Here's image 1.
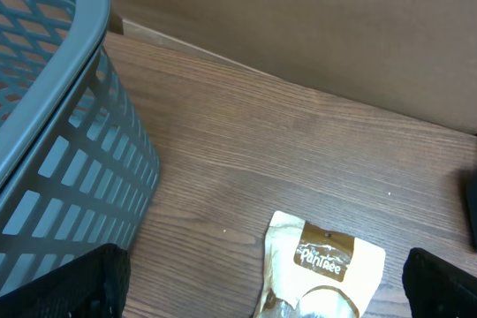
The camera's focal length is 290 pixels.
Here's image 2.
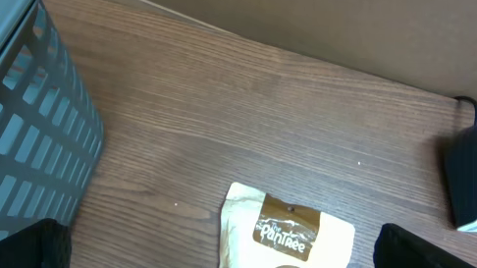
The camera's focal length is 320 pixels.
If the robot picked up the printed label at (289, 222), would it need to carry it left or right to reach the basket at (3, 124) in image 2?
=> Left.
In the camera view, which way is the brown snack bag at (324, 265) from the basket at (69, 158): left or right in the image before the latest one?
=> Right.
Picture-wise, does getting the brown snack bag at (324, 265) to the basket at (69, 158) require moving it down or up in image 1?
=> Up.
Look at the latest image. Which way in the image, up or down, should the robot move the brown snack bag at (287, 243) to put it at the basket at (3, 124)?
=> Up.
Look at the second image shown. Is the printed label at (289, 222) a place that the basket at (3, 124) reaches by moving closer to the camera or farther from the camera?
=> Farther.
